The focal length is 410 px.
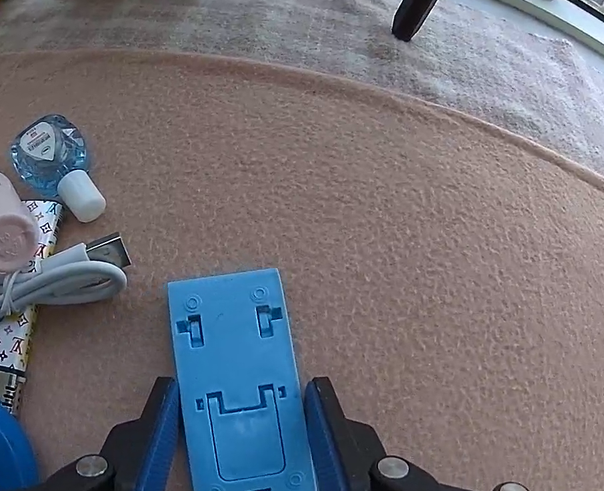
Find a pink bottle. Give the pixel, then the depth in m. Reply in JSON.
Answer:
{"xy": [0, 221], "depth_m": 0.095}

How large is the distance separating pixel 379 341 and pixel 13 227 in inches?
4.79

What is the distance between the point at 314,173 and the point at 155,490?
0.125 metres

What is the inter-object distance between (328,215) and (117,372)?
0.093m

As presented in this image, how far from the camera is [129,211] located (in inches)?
5.72

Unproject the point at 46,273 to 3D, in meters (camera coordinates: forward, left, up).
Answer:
(0.107, 0.077, -0.007)

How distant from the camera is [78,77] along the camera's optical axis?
0.177 m

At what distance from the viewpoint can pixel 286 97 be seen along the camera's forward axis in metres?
0.180

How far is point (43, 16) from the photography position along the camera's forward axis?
0.209 meters

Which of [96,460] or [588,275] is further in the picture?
[588,275]

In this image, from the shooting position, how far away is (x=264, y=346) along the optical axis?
0.122m

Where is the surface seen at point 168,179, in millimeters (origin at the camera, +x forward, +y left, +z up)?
(153, 51, 26)

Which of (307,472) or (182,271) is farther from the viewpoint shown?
(182,271)

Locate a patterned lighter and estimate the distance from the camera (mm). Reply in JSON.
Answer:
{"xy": [7, 347], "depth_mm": 107}

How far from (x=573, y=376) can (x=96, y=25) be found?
30.6cm

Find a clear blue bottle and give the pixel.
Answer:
(47, 151)

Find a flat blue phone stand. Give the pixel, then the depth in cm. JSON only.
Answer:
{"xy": [240, 354], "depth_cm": 12.0}

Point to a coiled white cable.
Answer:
(27, 287)

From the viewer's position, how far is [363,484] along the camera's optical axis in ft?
0.238

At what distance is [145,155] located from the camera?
158 millimetres

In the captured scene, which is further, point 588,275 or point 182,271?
point 588,275

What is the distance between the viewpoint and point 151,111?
0.169 metres
